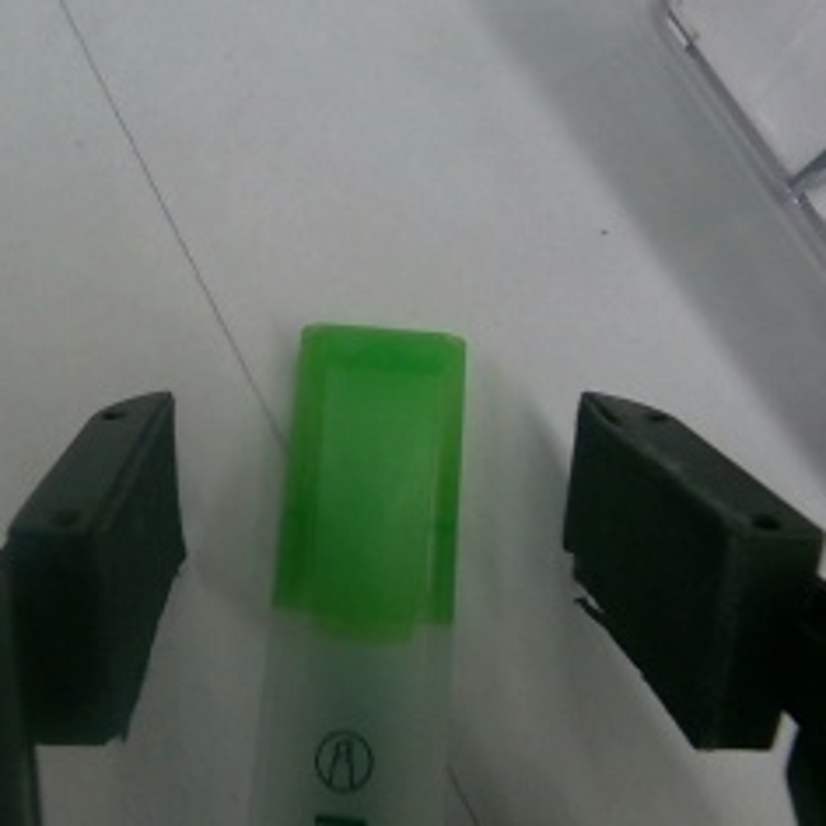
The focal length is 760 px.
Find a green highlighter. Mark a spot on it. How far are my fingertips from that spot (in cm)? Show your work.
Where the fingertips would meet: at (366, 449), depth ~ 11.2 cm
Green highlighter: at (351, 740), depth ~ 9.3 cm
Ahead = object depth - fingertip depth = 9.3 - 11.2 = -1.9 cm
Right of the fingertips ~ -0.3 cm
Down from the fingertips ~ 3.4 cm
Total distance = sqrt(ahead**2 + right**2 + down**2) = sqrt((-1.9)**2 + (-0.3)**2 + 3.4**2) = 3.9 cm
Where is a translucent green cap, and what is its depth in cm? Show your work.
Pixel: (365, 554)
Edges: (361, 634), (385, 330)
Size in pixels = sqrt((385 - 361)**2 + (634 - 330)**2) = 305 px
Physical size ~ 4.0 cm
Distance = focal length * physical size / size in pixels = 760 * 4.0 / 305 = 10.0 cm
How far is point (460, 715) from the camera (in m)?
0.106
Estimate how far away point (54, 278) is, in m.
0.124
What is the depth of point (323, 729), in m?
0.093
